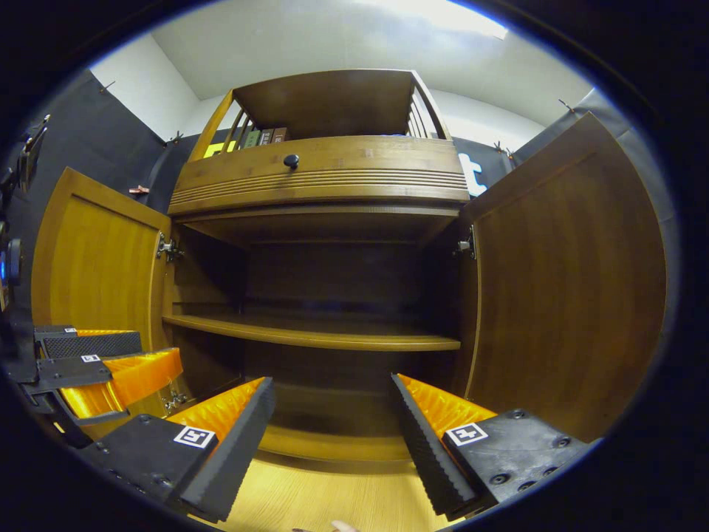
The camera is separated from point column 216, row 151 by 86.9 centimeters.
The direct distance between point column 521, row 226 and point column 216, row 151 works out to 120.6 centimeters.
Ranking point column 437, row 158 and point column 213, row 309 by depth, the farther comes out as point column 213, row 309.
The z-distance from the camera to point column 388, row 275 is 71.9 centimeters.
